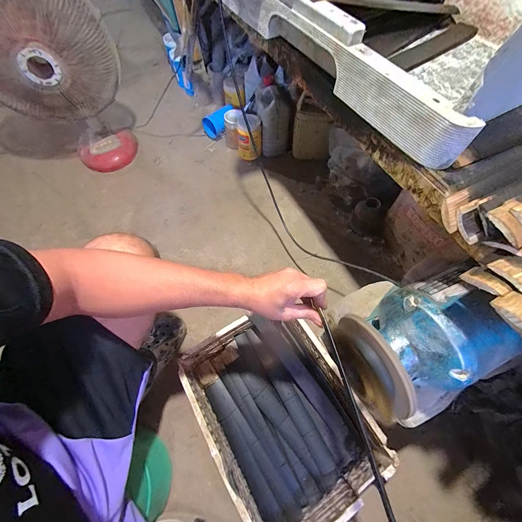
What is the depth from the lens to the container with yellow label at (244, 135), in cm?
102.7
